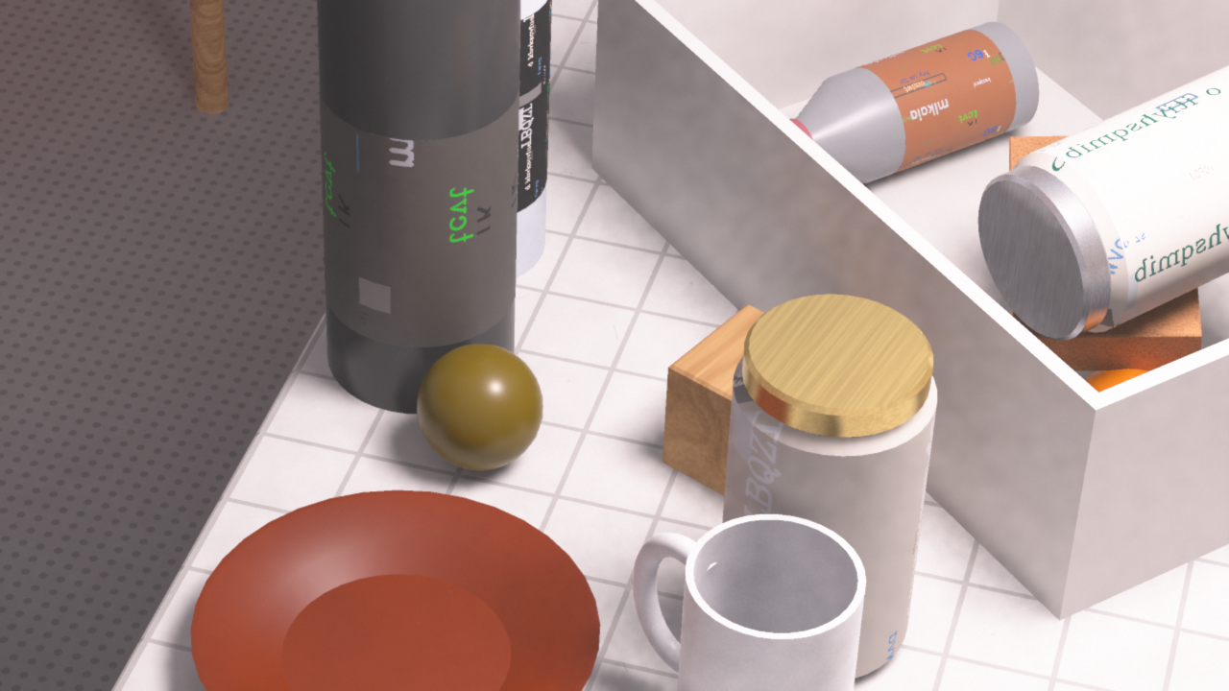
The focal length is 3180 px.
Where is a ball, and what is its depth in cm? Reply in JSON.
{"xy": [480, 407], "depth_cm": 139.8}
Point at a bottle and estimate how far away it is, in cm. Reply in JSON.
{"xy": [924, 102], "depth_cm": 158.4}
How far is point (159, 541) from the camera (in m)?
2.290
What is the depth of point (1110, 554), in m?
1.366
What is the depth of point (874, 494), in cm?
126.8
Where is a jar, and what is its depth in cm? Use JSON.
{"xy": [1115, 214], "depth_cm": 134.5}
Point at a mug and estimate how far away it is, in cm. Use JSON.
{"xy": [759, 594], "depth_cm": 129.1}
